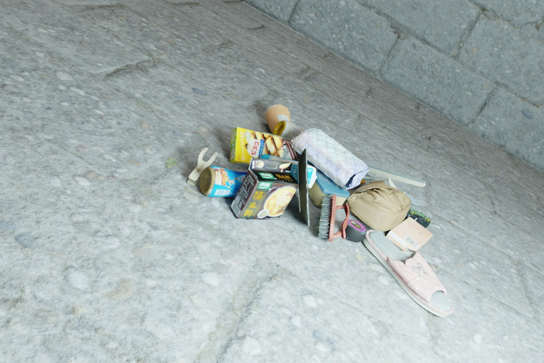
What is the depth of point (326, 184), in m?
1.198
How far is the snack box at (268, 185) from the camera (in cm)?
98.5
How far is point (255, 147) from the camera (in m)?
1.169
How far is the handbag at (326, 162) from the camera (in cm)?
123.0
